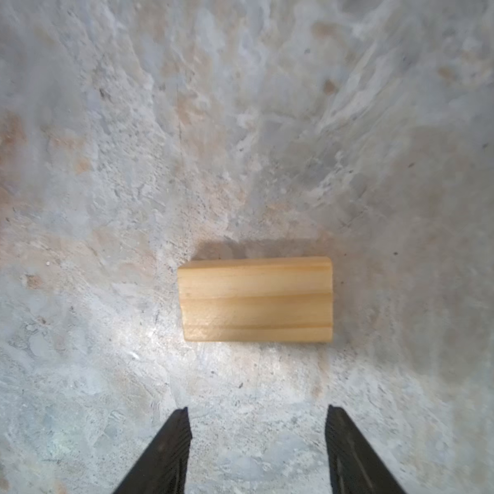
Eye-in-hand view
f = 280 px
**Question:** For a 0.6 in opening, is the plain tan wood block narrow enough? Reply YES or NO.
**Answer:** NO

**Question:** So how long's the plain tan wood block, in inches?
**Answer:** 2.4 in

